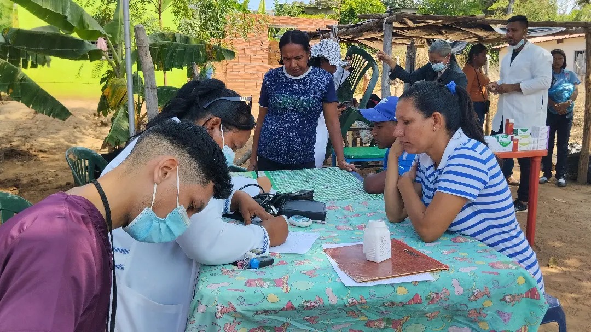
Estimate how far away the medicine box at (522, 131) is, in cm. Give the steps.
Endpoints: (513, 131), (531, 131)
True size ≈ 16.5 cm
Apparent size = 531 − 513 = 18 px
Focal length ≈ 470 px
Distance = focal length × true size / apparent size = 470 × 16.5 / 18 = 430.8 cm
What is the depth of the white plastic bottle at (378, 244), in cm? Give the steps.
Endpoints: (375, 220), (377, 262)
True size ≈ 15.4 cm
Apparent size = √((377 − 375)² + (262 − 220)²) = 42 px
Distance = focal length × true size / apparent size = 470 × 15.4 / 42 = 172.3 cm
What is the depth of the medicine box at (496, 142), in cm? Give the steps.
Endpoints: (486, 142), (512, 141)
True size ≈ 23.9 cm
Apparent size = √((512 − 486)² + (142 − 141)²) = 26 px
Distance = focal length × true size / apparent size = 470 × 23.9 / 26 = 432.0 cm
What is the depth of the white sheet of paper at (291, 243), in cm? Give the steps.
Endpoints: (269, 251), (318, 234)
True size ≈ 21.6 cm
Apparent size = √((318 − 269)² + (251 − 234)²) = 52 px
Distance = focal length × true size / apparent size = 470 × 21.6 / 52 = 195.2 cm
